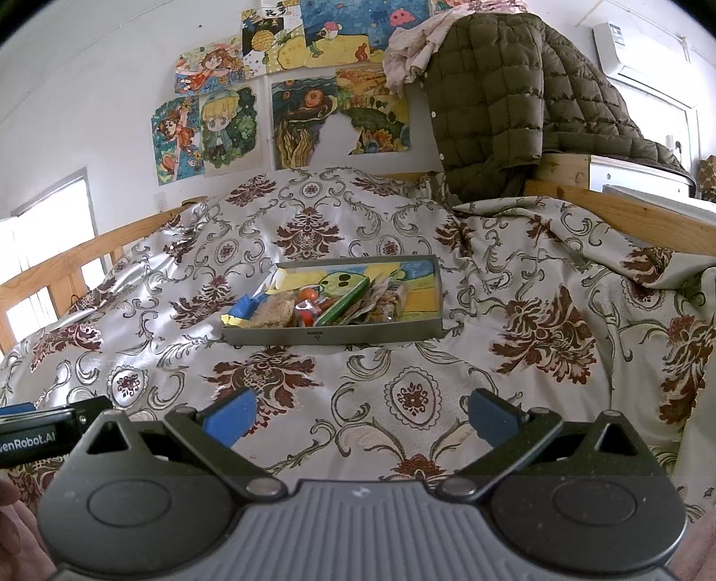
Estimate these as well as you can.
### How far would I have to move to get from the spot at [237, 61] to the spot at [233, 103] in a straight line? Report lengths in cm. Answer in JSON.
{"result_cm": 19.1}

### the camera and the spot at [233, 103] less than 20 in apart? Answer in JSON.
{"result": false}

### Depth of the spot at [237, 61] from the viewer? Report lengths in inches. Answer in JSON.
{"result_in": 38.6}

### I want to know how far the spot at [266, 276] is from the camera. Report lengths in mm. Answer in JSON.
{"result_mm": 704}

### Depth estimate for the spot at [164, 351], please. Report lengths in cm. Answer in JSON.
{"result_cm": 45.3}

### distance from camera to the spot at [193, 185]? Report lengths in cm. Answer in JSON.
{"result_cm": 120.1}

